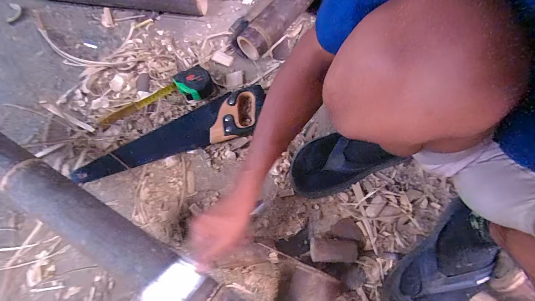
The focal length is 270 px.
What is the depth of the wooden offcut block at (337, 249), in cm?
49.4
